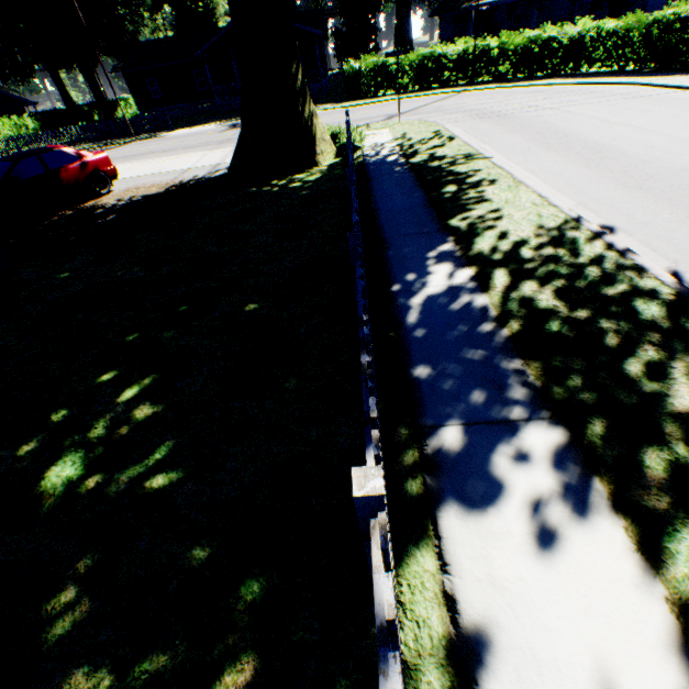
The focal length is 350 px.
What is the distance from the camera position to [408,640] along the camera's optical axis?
196cm

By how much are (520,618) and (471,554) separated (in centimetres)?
37

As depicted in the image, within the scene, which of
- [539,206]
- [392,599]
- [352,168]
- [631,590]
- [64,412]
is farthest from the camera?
[539,206]

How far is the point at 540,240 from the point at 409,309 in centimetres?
257

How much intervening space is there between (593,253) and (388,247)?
286 centimetres

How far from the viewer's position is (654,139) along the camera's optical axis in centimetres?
870

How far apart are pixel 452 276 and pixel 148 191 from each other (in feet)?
37.5

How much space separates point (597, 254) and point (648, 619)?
4298 mm

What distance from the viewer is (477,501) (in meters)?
2.45

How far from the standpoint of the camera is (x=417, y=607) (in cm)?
203

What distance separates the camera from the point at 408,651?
6.32 feet

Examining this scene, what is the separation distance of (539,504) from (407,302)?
268 cm

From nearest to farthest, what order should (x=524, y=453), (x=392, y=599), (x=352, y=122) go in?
(x=392, y=599)
(x=524, y=453)
(x=352, y=122)

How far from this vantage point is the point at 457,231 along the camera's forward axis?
5.87 metres

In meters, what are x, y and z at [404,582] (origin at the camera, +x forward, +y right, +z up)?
(2.16, 0.37, -1.46)

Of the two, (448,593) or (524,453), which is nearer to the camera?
(448,593)

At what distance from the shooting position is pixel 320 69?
3134cm

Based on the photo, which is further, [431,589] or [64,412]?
[64,412]

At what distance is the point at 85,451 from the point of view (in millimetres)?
3406

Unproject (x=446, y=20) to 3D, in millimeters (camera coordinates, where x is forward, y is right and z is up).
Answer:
(34469, 10104, 31908)

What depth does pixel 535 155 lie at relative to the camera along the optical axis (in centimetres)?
903

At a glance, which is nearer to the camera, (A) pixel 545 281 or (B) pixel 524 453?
(B) pixel 524 453

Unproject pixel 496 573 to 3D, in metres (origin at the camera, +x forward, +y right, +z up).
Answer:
(2.11, 0.91, -1.37)
